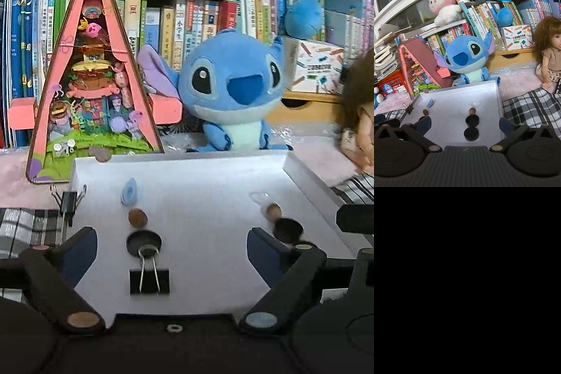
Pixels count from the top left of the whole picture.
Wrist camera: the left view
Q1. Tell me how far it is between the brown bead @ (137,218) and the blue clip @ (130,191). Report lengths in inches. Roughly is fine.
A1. The distance is about 2 inches.

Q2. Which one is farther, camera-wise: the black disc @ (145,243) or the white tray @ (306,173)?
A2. The white tray is further away.

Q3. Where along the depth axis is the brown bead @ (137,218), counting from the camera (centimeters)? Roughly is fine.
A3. Somewhere near 30 centimeters.

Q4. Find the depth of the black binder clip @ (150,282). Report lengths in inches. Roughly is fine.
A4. Close to 10 inches.

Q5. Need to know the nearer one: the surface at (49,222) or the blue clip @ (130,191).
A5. Looks like the surface at (49,222).

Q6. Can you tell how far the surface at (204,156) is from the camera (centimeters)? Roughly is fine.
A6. Maybe 39 centimeters.

